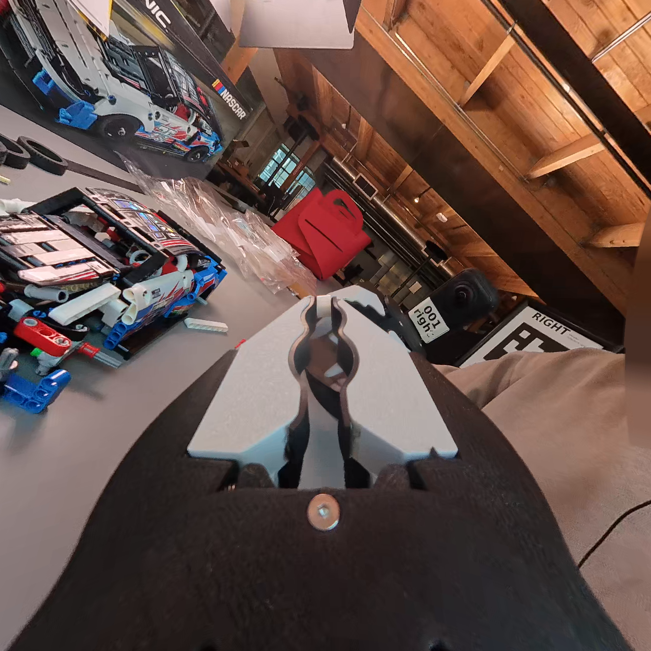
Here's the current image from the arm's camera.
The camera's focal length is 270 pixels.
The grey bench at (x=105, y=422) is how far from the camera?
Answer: 154 mm
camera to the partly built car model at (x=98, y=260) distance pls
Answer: 175 mm
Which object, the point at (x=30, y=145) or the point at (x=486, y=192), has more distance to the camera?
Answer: the point at (x=486, y=192)
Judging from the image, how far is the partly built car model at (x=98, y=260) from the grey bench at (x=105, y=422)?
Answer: 101 mm
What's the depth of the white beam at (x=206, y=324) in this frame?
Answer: 294 mm
